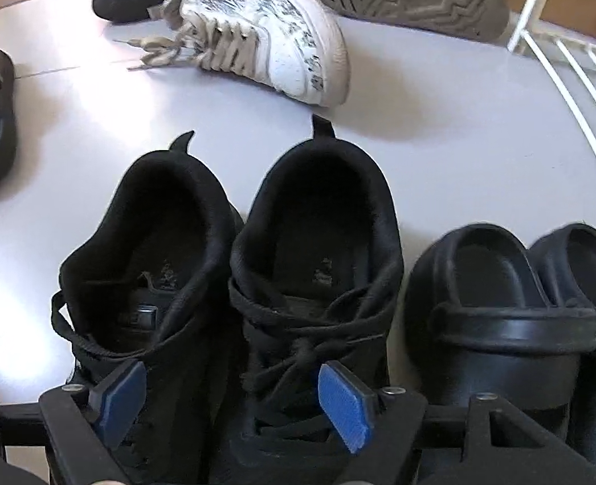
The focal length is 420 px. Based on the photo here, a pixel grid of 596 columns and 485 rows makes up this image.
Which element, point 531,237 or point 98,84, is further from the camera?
point 98,84

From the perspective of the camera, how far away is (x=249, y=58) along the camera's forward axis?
413mm

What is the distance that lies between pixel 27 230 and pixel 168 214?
0.642ft

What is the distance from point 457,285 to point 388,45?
0.364 meters

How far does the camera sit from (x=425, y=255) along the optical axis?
306 millimetres

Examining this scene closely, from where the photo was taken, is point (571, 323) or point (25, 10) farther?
point (25, 10)

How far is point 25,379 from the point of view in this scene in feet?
0.921

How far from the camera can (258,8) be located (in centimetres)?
38.4

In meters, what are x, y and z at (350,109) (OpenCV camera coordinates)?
(0.058, -0.141, 0.434)

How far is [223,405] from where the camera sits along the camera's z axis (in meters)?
0.234

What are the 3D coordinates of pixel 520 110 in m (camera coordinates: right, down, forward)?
(0.273, -0.160, 0.444)

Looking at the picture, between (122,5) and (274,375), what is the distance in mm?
584

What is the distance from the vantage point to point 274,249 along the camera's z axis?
0.278 metres

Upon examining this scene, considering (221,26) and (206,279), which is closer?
(206,279)

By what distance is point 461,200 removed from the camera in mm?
374

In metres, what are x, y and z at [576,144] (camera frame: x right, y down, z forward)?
(0.342, -0.122, 0.422)

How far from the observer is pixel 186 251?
0.887 ft

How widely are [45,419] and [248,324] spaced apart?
0.455 feet

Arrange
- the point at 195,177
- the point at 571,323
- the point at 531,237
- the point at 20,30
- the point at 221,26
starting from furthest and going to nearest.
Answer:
the point at 20,30 > the point at 221,26 > the point at 531,237 > the point at 195,177 > the point at 571,323

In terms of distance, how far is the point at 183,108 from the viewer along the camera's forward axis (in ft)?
1.417

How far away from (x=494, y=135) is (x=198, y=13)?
34.9 cm

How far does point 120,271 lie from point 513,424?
24.6cm

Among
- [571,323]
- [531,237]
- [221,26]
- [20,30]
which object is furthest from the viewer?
[20,30]
